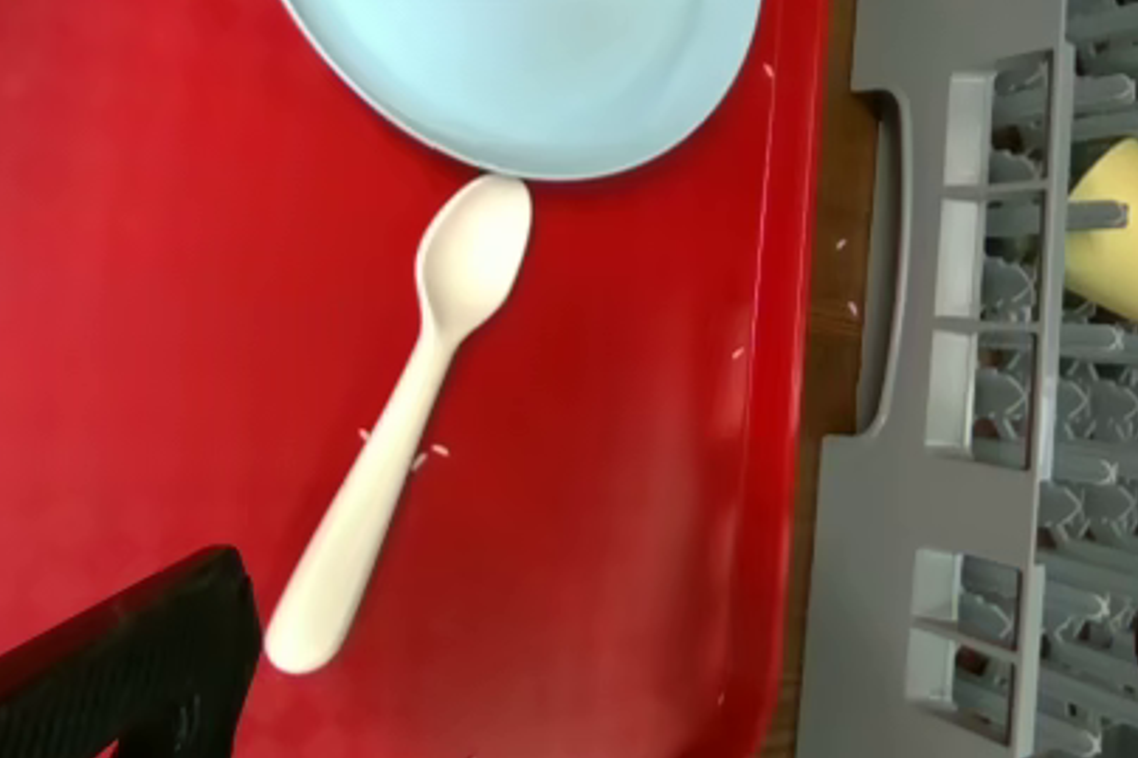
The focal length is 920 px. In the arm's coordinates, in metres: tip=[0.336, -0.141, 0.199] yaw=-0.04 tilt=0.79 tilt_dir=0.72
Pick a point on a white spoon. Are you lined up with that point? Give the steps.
White spoon: at (469, 255)
Going straight down, the gripper lands at: (280, 416)
Offset right in the image ~ 0.053 m
Offset up in the image ~ 0.049 m
Image right, in the arm's axes = (cos(yaw), sin(yaw)) = (cos(-0.04), sin(-0.04)) = (0.999, -0.040)
Image up, in the arm's axes = (-sin(yaw), cos(yaw)) = (0.040, 0.999)
Move = offset right * image right + offset up * image up = 0.053 * (0.999, -0.040) + 0.049 * (0.040, 0.999) = (0.055, 0.047) m
Goal = tip + move = (0.336, -0.141) + (0.055, 0.047) = (0.391, -0.094) m
Distance to move = sqrt(0.055**2 + 0.047**2) = 0.072 m
Lined up (within 0.02 m)? 0.072 >= 0.02, so no
